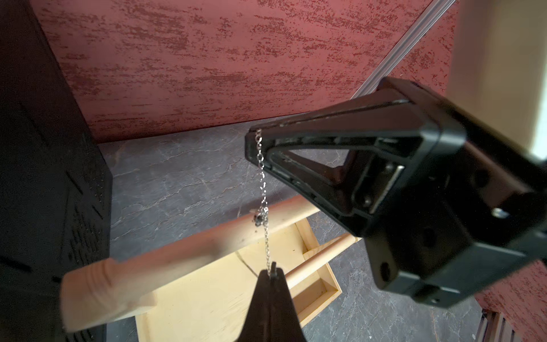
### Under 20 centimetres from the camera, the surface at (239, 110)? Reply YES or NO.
NO

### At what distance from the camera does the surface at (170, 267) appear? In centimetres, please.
9.7 centimetres

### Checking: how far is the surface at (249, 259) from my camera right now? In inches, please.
13.8 inches

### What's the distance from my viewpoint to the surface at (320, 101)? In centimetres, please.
64.1 centimetres

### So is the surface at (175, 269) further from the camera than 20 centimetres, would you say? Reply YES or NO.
NO

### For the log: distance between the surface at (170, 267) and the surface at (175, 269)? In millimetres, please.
3 millimetres

